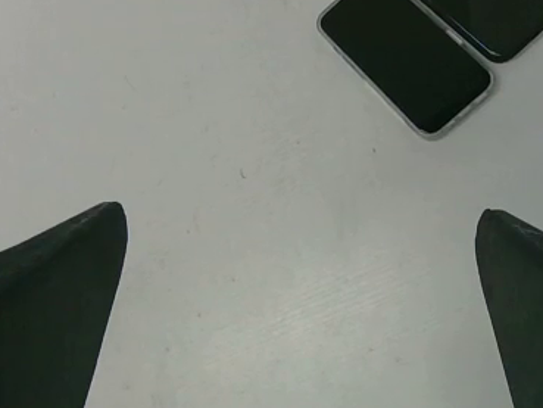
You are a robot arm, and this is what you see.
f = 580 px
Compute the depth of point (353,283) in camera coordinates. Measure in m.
0.438
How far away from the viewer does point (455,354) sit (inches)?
15.9
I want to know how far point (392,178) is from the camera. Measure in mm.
443
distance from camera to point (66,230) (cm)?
12.2
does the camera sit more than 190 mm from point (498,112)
yes
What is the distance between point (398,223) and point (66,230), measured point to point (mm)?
341
